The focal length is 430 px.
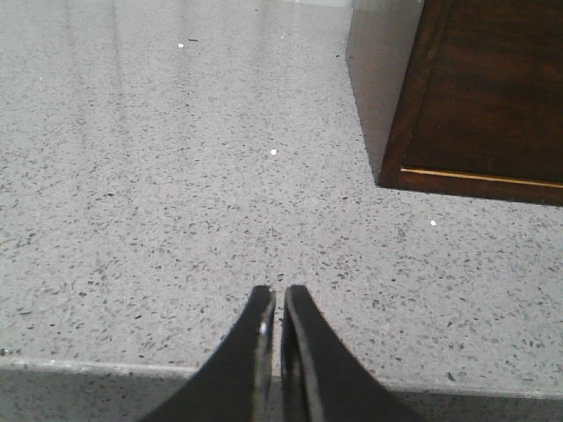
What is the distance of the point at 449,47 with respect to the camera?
0.21 m

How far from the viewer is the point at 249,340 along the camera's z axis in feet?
0.26

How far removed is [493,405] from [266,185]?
0.15m

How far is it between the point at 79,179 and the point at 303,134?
0.472 ft

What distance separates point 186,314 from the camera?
0.17 meters

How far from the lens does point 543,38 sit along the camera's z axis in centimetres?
20.2

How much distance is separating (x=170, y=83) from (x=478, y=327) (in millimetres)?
288

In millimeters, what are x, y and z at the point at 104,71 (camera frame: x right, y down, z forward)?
(-149, -100, 363)

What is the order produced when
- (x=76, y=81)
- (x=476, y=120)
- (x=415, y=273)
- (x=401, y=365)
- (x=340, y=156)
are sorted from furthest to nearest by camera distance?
1. (x=76, y=81)
2. (x=340, y=156)
3. (x=476, y=120)
4. (x=415, y=273)
5. (x=401, y=365)

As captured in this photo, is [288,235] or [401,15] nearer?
[288,235]

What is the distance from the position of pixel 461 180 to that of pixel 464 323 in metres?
0.10

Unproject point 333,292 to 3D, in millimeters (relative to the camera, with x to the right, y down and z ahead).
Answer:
(22, 42, 182)

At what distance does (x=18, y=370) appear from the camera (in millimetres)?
144

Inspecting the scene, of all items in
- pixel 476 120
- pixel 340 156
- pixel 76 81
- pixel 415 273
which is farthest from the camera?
pixel 76 81

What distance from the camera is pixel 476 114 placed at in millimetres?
225

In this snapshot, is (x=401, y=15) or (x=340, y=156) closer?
(x=401, y=15)

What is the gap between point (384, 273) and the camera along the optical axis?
19.3 cm

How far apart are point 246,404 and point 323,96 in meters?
0.32

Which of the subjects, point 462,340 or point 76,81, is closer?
point 462,340

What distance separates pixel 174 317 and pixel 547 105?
8.09 inches

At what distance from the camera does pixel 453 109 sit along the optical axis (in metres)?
0.22

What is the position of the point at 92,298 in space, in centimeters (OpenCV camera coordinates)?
(-7.3, 4.1, 16.8)

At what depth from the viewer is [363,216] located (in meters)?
0.23
